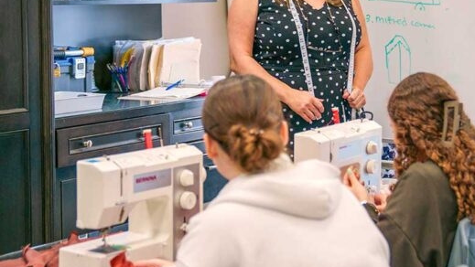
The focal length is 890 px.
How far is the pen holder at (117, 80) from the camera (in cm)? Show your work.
Endpoints: (117, 65), (117, 92)
Actual size ≈ 12.6 cm
Size in pixels = 92 - 65 = 27 px
Depth = focal length × actual size / size in pixels = 890 × 12.6 / 27 = 415.3 cm
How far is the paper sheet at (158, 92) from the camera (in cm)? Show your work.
Endpoints: (121, 96), (205, 94)
Actual size ≈ 36.9 cm
Size in pixels = √((205 - 121)² + (96 - 94)²) = 84 px
Depth = focal length × actual size / size in pixels = 890 × 36.9 / 84 = 391.0 cm
